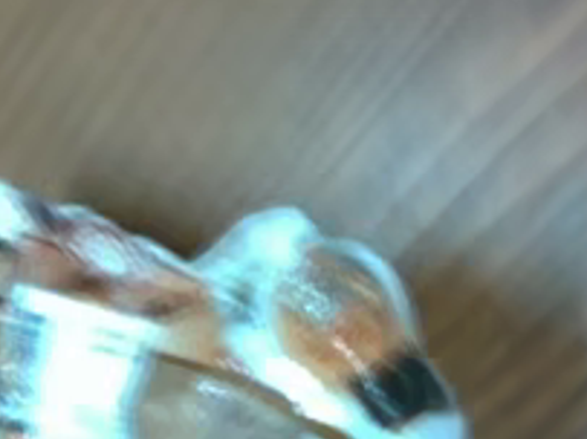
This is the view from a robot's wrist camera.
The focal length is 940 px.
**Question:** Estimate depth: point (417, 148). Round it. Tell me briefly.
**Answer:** Measured from the camera, point (417, 148) is 26 centimeters away.

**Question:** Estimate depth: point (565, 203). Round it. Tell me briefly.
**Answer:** Measured from the camera, point (565, 203) is 24 centimeters away.

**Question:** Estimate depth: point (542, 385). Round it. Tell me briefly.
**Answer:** Measured from the camera, point (542, 385) is 24 centimeters away.

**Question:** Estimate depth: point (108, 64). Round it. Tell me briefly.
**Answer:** Measured from the camera, point (108, 64) is 29 centimeters away.

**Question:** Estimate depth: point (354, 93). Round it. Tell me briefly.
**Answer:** Measured from the camera, point (354, 93) is 26 centimeters away.

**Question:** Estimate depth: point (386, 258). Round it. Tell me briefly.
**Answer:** Measured from the camera, point (386, 258) is 26 centimeters away.

